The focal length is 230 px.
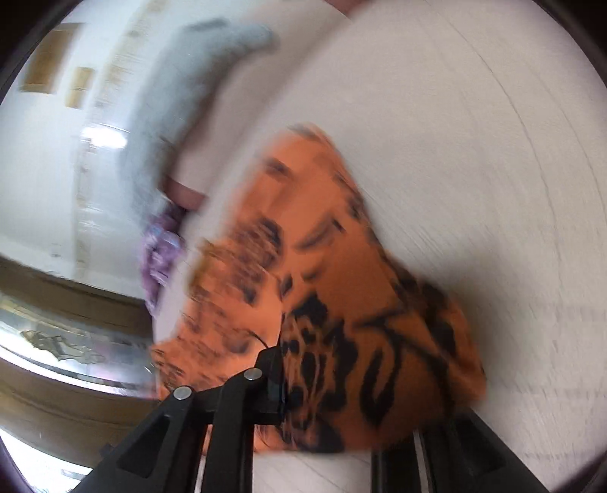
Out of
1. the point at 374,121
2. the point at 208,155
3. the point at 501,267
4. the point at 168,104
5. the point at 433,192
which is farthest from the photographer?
the point at 208,155

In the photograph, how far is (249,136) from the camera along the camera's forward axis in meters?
0.464

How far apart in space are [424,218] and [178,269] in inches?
26.50

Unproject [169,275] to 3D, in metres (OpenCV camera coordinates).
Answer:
(-0.434, 0.026, 0.640)

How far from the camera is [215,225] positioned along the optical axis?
0.439 m

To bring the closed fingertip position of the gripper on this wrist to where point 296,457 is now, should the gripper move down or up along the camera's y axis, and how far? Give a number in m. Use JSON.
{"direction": "down", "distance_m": 0.113}

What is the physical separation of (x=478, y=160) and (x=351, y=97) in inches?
6.80

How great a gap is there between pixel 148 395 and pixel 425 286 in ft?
4.220

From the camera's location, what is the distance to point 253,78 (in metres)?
0.394

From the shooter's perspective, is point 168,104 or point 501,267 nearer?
point 501,267

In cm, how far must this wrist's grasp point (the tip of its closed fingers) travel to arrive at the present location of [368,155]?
14.0

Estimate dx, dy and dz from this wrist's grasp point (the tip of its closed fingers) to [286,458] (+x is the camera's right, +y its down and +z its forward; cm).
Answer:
(-1.9, 12.1, 1.3)

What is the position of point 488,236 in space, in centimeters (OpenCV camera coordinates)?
(8.9, -1.5, 8.9)

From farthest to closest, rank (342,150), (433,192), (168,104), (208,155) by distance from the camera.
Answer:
(208,155) → (168,104) → (342,150) → (433,192)

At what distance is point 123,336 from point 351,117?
137.6 centimetres

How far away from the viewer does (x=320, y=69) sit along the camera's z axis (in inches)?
11.71

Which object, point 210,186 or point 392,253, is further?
point 210,186

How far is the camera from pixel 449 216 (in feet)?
0.354

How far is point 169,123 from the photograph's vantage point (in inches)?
15.20

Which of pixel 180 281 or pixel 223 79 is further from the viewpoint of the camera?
pixel 180 281

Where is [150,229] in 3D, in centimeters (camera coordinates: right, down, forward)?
(-46.9, -11.2, 57.6)

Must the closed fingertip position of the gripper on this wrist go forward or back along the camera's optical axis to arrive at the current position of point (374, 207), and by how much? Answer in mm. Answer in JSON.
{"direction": "forward", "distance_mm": 22}

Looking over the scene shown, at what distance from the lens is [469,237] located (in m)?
0.097

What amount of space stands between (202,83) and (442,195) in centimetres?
53.1

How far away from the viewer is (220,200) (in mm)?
463

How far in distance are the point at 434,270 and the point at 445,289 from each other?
0.50 inches

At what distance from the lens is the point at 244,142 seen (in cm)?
48.9
